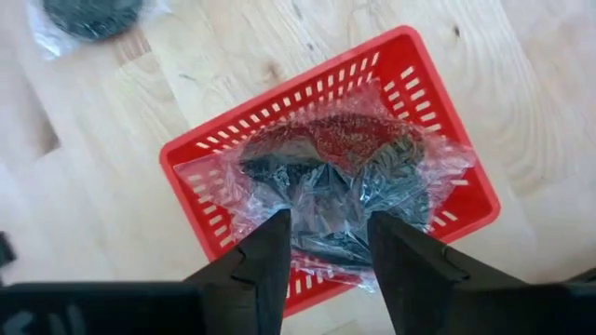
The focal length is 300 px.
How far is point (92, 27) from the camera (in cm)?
21.5
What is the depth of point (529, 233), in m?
0.217
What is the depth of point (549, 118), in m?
0.213
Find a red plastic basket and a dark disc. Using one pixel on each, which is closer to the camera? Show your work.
Red plastic basket: pixel (392, 59), depth ≈ 17.3 cm
Dark disc: pixel (91, 20), depth ≈ 21.4 cm
Depths: 17.3 < 21.4
Answer: red plastic basket
